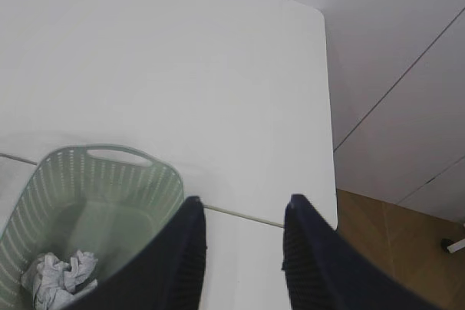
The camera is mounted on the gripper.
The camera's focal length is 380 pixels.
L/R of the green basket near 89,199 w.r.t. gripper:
Left
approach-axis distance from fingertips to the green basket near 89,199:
282 mm
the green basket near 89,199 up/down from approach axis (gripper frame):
Down: 194 mm
